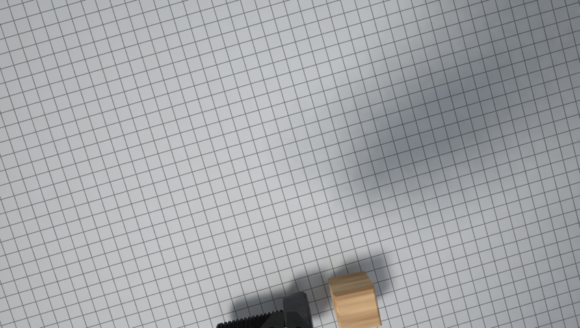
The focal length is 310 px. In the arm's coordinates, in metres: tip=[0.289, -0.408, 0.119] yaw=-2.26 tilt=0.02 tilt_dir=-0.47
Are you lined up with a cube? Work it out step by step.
Cube: pixel (355, 301)
Where the gripper would land: (284, 259)
Error right in the picture ≈ 0.042 m
Error up in the picture ≈ -0.016 m
Picture right, in the arm's axes = (cos(yaw), sin(yaw)) = (cos(-2.26), sin(-2.26)) = (-0.636, -0.772)
Picture up, in the arm's axes = (-sin(yaw), cos(yaw)) = (0.772, -0.636)
Move = error right × picture right + error up × picture up = 0.042 × (-0.636, -0.772) + (-0.016) × (0.772, -0.636) = (-0.039, -0.022) m
Goal = tip + move = (0.289, -0.408) + (-0.039, -0.022) = (0.250, -0.430) m
Distance to move = √((-0.039)² + (-0.022)²) = 0.045 m
Lined up (within 0.02 m)? 0.045 ≥ 0.02, so no
